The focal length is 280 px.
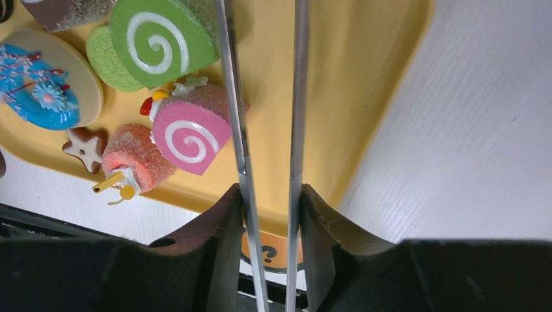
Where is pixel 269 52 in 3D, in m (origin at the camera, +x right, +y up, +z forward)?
(-0.003, 0.064, 0.171)

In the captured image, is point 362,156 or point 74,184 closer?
point 362,156

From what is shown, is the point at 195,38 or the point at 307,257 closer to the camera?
the point at 307,257

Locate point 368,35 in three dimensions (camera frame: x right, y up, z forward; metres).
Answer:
(0.052, 0.067, 0.155)

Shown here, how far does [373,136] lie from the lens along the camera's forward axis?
18.5 centimetres

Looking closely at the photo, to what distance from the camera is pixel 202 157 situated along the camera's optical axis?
186 mm

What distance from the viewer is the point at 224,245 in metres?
0.092

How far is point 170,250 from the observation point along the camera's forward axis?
0.062m

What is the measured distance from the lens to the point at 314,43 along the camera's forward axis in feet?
0.534

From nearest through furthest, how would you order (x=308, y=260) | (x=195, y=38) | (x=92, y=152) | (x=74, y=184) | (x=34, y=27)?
(x=308, y=260) → (x=195, y=38) → (x=34, y=27) → (x=92, y=152) → (x=74, y=184)

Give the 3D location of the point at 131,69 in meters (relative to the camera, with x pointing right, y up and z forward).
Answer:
(-0.081, 0.050, 0.158)

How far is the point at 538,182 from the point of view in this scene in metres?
0.189

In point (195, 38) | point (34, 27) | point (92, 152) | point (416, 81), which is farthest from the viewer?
point (92, 152)

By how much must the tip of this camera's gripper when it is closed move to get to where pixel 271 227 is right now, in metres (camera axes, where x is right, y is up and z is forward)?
(-0.001, -0.047, 0.107)

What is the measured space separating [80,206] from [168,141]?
20.4 centimetres

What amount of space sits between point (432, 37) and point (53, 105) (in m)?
0.234

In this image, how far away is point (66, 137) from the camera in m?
0.245

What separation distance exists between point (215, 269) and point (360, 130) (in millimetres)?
143

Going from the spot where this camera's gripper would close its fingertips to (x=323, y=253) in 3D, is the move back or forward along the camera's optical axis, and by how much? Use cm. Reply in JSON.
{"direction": "back", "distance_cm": 6.6}

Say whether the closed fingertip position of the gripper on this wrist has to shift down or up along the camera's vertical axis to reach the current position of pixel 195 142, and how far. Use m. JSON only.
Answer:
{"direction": "up", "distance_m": 0.026}

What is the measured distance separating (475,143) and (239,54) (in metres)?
0.163

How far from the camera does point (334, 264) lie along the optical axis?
6.7cm

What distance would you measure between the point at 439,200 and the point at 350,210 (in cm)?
6.7

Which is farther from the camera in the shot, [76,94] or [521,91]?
[76,94]

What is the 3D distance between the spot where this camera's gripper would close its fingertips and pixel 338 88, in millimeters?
77

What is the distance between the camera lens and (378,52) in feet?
0.522

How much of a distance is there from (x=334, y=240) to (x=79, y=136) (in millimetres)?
240
